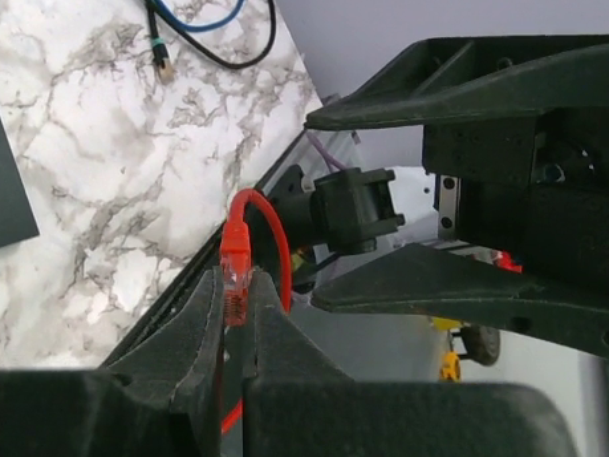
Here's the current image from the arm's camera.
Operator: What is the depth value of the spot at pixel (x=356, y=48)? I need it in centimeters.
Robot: Roughly 77.7 cm.
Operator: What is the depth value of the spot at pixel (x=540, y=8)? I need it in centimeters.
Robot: Roughly 67.6 cm.
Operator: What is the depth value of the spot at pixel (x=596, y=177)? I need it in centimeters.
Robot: Roughly 21.3 cm.
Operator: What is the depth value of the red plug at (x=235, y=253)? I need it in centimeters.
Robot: Roughly 15.4 cm.
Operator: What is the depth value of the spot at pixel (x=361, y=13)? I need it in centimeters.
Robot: Roughly 74.6 cm.
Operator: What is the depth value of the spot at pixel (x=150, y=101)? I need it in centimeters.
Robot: Roughly 48.3 cm.
